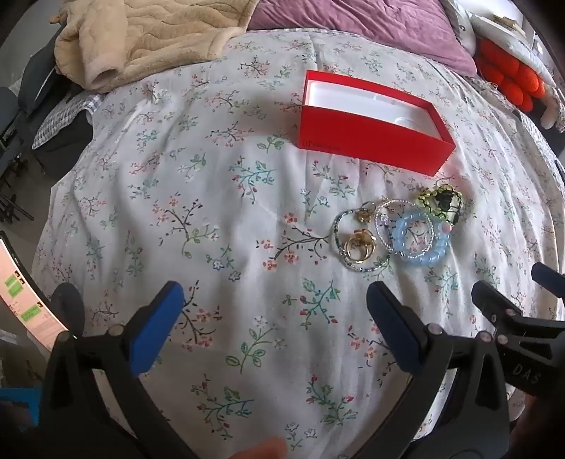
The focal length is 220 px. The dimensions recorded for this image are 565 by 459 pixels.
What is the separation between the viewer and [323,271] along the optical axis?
165 mm

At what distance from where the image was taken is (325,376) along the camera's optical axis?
0.410ft

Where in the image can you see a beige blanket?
[141,38]

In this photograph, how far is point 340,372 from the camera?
4.97 inches

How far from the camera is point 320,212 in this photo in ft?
0.623

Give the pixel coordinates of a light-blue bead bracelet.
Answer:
(422,243)

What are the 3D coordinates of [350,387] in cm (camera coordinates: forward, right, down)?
(11.9, 5.7, 12.2)

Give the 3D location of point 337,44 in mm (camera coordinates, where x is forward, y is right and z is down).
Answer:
(324, 131, -368)

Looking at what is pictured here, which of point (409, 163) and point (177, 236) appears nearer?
point (177, 236)

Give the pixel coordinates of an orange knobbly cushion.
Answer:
[509, 77]

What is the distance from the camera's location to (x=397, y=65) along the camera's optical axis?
306 millimetres

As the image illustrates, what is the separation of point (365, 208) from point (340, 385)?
15.5cm

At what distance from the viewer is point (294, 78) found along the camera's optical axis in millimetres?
312

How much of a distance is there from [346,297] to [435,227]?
0.126 meters

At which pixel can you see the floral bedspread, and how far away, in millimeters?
(211, 211), 194 millimeters

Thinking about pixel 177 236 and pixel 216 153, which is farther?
pixel 216 153

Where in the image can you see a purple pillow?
(371, 21)

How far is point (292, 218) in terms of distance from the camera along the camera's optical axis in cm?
18.8

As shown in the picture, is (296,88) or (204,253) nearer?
(204,253)

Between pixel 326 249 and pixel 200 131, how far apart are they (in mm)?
209

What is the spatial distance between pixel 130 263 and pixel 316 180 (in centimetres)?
20.0

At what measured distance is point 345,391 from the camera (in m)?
0.118

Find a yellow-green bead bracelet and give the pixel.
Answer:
(440, 201)
